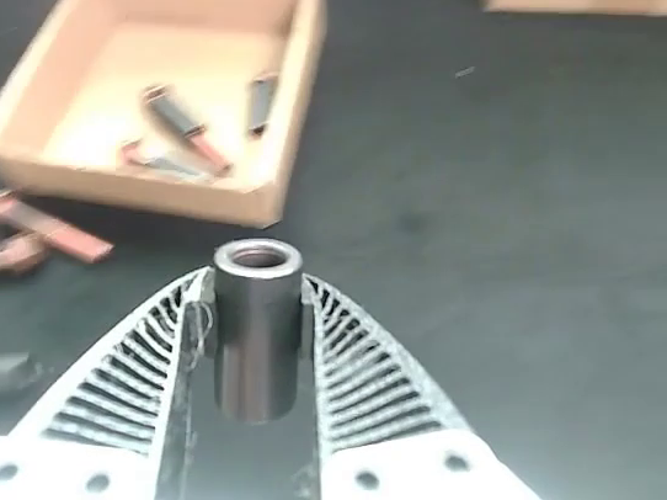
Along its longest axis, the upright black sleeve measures 4.1cm.
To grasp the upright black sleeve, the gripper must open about 1.9cm.
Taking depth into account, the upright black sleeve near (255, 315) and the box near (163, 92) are 25.0cm apart.
